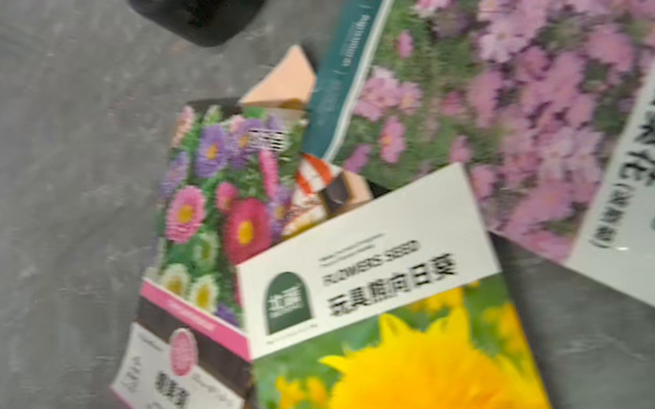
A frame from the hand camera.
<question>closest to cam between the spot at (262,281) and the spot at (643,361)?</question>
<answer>The spot at (643,361)</answer>
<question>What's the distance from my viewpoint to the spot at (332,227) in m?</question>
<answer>About 0.228 meters</answer>
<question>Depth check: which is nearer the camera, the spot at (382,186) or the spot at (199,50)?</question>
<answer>The spot at (382,186)</answer>
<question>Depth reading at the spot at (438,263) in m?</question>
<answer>About 0.199 meters</answer>
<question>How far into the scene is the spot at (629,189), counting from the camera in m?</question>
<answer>About 0.174 meters</answer>
